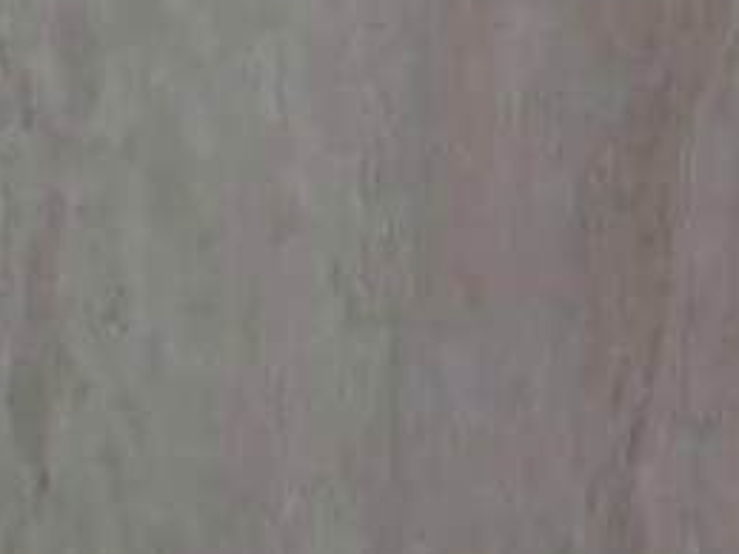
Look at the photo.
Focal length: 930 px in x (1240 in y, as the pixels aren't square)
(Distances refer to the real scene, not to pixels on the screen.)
How far would I have to move to get from pixel (x=118, y=189) to pixel (x=152, y=127) in a straight line?

1.4cm.

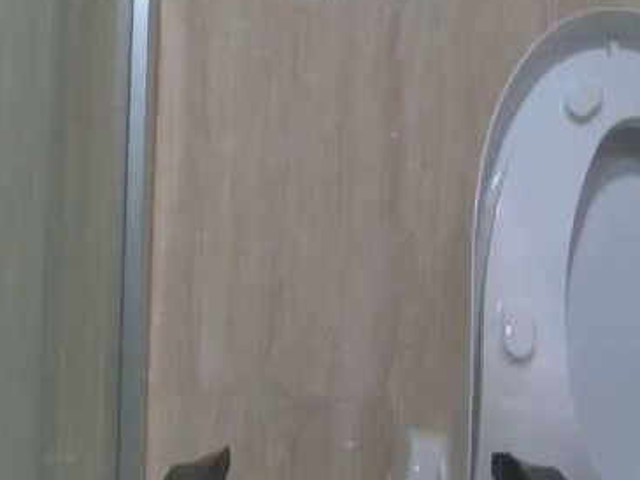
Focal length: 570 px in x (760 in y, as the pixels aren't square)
How far would I have to move to get from pixel (x=225, y=118) to pixel (x=519, y=84) in a straight line?

42.7cm.

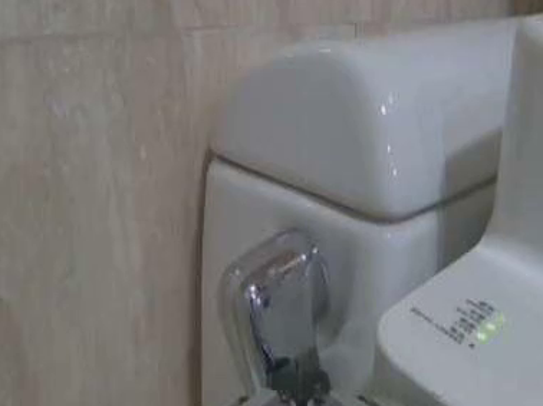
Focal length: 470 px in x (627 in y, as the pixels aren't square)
How far would I have to move to get from pixel (x=131, y=363) to pixel (x=50, y=346) in a straight line?

5.9cm.

